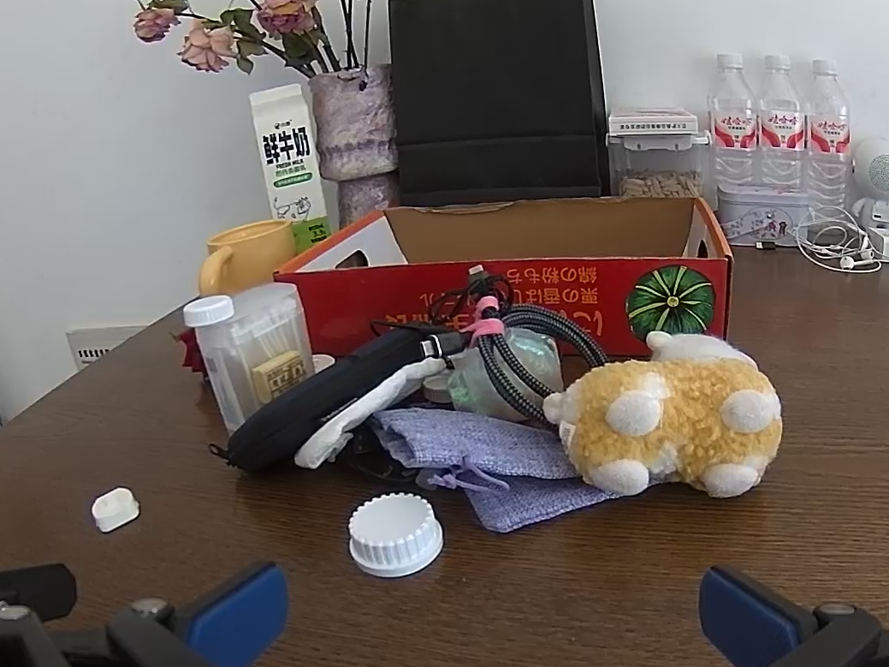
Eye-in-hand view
To move the view from the yellow plush toy over to the white ribbed lid, should the frame pan left or right?
[1] right
[2] left
2

Is the yellow plush toy more or less of a hazard to an arm working on the right side of the view than to one on the left?
[1] less
[2] more
2

Looking from the bottom of the picture upward, is the white ribbed lid seen earlier than the dark zip pouch?
[1] yes
[2] no
1

Tracing a straight line with your finger from the small white cap at pixel (115, 509) toward the dark zip pouch, do you move right or left?
[1] left
[2] right
2

Which word wrongly describes where the white ribbed lid is relative to the small white cap at pixel (115, 509), left or right?
[1] left
[2] right
1

At the same distance, could all of the yellow plush toy be captured in a frame sized to just contain the white ribbed lid?
[1] yes
[2] no
2

